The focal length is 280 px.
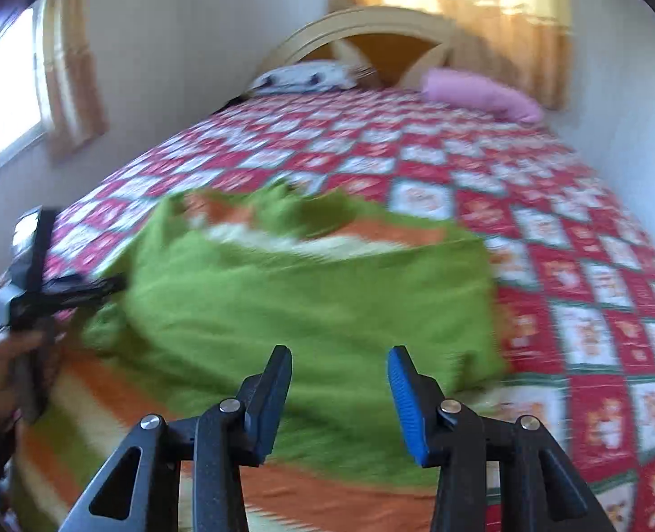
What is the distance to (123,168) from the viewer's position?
66.6cm

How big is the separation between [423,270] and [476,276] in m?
0.05

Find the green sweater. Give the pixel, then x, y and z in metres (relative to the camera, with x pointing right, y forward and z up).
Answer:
(299,304), at (-0.021, 0.206, -0.029)

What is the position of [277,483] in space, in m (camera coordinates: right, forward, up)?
(-0.029, 0.117, -0.120)

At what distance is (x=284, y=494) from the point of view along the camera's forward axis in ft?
0.37

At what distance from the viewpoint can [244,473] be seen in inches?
4.80

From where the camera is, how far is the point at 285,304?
0.20 metres

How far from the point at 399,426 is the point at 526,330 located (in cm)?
14.6

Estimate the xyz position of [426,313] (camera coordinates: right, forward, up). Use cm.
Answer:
(7.5, 19.9, -3.6)

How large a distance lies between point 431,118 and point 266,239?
734 millimetres

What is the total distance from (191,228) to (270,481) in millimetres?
293

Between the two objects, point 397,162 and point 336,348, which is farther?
point 397,162

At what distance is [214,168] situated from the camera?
1.568 feet

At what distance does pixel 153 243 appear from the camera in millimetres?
292

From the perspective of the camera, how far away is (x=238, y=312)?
201mm

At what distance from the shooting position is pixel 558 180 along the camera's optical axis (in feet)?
1.45

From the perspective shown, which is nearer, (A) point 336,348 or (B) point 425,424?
(B) point 425,424

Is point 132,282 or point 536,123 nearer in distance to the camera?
point 132,282
